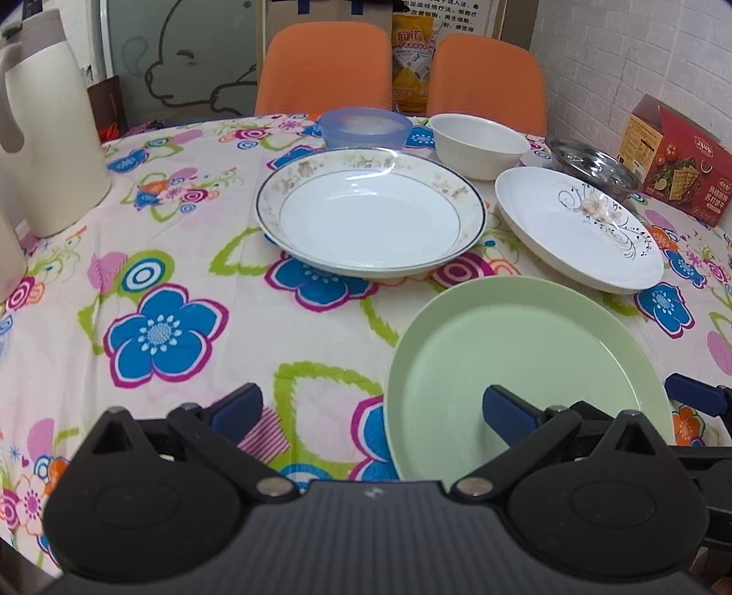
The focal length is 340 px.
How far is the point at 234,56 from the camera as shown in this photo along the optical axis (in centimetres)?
105.5

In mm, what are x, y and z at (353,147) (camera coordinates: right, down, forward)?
(-23, -151, 304)

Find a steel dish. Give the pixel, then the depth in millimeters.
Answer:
(594, 167), 370 millimeters

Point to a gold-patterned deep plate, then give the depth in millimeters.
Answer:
(371, 215), 276 millimeters

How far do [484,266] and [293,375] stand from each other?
0.524 feet

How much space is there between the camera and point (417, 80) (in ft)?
3.441

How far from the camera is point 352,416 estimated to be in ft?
0.540

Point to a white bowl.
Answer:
[477,145]

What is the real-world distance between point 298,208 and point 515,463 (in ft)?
0.808

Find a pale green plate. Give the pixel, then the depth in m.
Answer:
[526, 360], 0.192 m

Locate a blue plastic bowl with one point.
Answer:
(363, 128)

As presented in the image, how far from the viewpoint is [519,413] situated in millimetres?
112

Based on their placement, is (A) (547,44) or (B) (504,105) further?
(A) (547,44)

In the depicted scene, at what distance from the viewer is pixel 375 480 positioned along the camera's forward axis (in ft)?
0.469

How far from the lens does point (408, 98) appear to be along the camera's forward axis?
3.559 ft

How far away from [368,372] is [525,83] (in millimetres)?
1005

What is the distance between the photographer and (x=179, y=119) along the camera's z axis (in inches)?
47.75

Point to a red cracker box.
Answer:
[678,160]

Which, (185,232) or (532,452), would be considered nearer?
(532,452)

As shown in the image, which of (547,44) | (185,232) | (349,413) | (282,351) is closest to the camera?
(349,413)

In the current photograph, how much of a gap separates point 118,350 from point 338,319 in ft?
0.489

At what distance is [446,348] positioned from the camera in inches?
7.56

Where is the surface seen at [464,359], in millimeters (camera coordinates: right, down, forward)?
(50, 31, 190)
